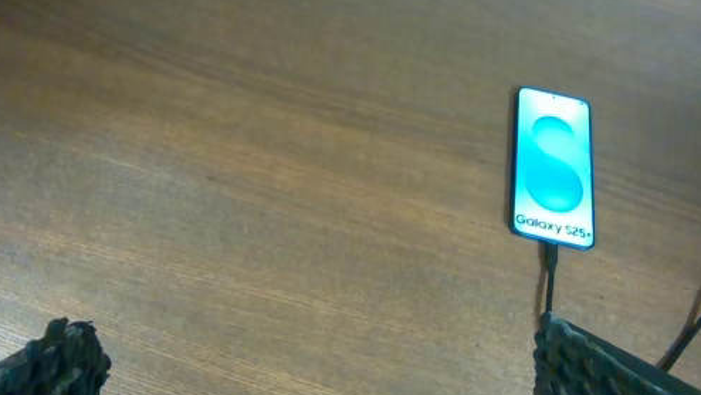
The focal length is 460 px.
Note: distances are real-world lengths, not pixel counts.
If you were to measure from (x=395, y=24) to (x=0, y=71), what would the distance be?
0.380m

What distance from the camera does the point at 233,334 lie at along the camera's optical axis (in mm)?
348

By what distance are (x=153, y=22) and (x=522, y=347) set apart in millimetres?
446

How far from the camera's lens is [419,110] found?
448 millimetres

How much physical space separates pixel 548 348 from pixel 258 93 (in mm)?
377

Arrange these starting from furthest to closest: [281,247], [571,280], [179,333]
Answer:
[571,280], [281,247], [179,333]

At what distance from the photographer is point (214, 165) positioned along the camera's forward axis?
0.393 metres

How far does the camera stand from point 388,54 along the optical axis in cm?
46.6

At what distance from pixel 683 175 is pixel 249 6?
0.465m

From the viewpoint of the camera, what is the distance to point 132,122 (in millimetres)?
395

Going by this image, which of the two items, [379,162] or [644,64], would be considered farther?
[644,64]

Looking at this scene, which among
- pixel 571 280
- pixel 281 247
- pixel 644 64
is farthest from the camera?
pixel 644 64

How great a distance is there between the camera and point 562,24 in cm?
51.9

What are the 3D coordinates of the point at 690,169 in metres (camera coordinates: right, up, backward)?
(0.337, 0.028, -0.474)

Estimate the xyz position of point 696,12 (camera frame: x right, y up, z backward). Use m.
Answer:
(0.409, 0.220, -0.560)

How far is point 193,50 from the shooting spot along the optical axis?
431 millimetres

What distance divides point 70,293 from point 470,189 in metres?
0.342

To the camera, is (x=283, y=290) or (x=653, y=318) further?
(x=653, y=318)

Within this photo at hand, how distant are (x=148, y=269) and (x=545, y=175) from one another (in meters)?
0.355

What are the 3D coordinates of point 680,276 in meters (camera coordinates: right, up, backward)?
(0.294, -0.070, -0.428)

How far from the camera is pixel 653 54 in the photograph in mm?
524

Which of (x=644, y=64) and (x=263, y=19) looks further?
(x=644, y=64)

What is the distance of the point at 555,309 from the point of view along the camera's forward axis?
39.8 cm
